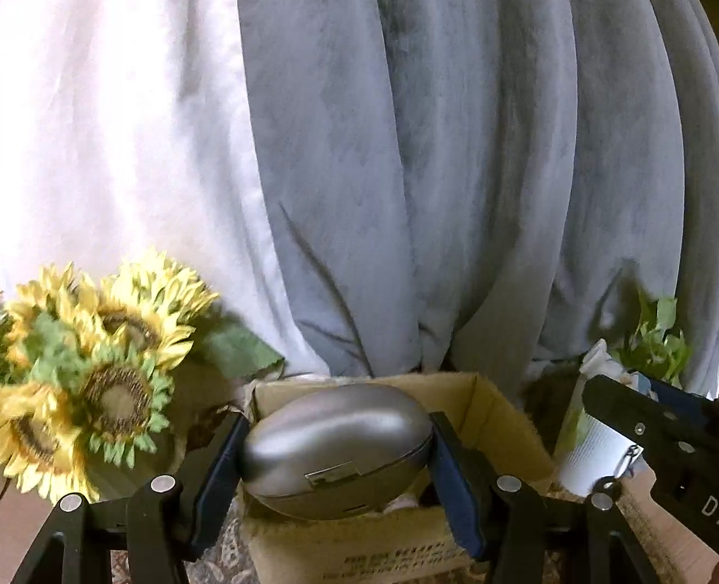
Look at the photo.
Tell me: the spot at column 520, row 442 or the spot at column 53, row 390, which is nearer the camera? -> It's the spot at column 53, row 390.
Can you see an open cardboard box? Answer yes or no. -> yes
Point to any sunflowers. -> column 80, row 381
